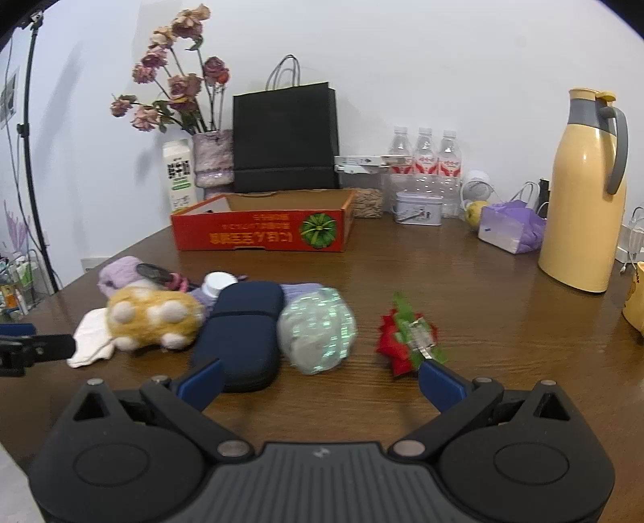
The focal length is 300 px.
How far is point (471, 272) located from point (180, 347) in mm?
385

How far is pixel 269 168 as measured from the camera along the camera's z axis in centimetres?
65.3

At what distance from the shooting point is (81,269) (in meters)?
1.088

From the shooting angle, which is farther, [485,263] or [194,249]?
[194,249]

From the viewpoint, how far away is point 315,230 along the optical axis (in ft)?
1.507

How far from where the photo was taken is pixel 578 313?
278 millimetres

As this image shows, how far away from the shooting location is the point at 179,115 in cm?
63.6

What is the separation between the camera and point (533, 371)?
209 mm

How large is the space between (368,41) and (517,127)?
0.441 meters

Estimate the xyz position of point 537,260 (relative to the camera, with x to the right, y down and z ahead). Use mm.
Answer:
(382, -52, 434)

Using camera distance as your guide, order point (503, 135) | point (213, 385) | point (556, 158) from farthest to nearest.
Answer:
point (503, 135)
point (556, 158)
point (213, 385)

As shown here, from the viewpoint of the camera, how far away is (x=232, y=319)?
252 millimetres

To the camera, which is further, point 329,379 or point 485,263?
point 485,263

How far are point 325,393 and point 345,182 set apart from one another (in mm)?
547

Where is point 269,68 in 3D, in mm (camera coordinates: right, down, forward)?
(-144, -591, 629)

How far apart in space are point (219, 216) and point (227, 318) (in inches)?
11.06

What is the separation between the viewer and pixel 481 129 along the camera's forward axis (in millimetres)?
602

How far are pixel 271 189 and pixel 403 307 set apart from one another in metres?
0.546

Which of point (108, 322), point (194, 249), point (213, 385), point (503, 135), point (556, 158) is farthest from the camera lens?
point (503, 135)

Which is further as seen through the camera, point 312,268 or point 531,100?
point 531,100

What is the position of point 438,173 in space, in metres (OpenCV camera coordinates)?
(0.274, -0.279, 0.639)

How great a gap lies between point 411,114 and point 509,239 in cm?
40.3

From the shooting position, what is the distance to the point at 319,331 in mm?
218
